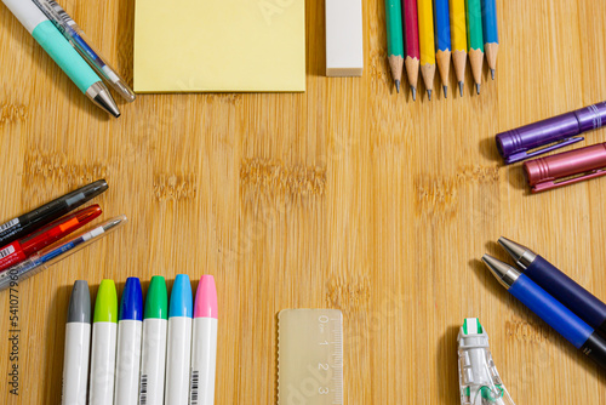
### How wide must the gripper open to fit around the blue pen barrel @ column 552, row 311, in centimetres?
1.0

### Before I do anything, I need to know how wide the marker cap @ column 181, row 297 is. (in centimetres)
0.9

### How long is the marker cap @ column 181, row 297 in reality, in centimetres?
1.8

### Grasp planning: width of the silver pen tip @ column 501, row 271, in centimetres?
0.7

